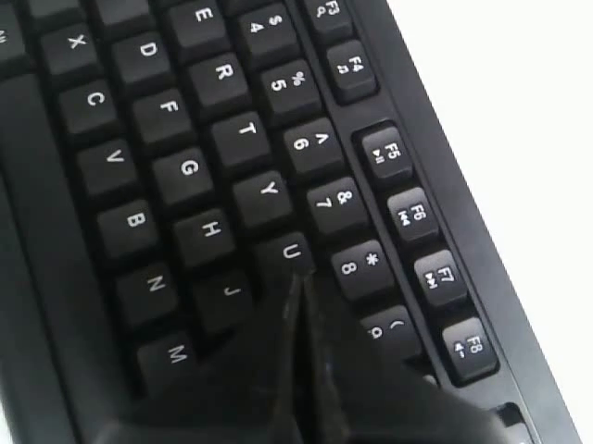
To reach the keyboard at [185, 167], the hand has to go left.
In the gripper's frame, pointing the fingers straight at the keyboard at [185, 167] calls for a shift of 33 millimetres to the left and 38 millimetres up.
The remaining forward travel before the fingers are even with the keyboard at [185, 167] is 25 millimetres.
